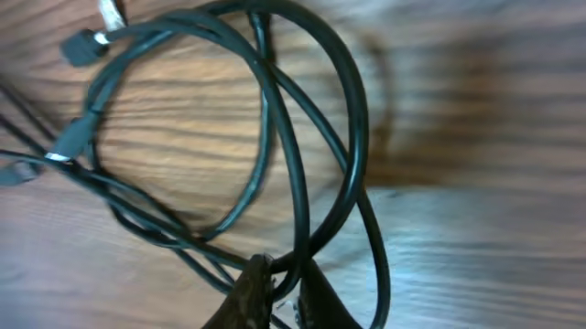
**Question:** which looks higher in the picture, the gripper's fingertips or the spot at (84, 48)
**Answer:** the spot at (84, 48)

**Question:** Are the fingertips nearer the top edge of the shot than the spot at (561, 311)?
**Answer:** yes

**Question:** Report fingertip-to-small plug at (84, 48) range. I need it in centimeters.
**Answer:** 13.4 cm

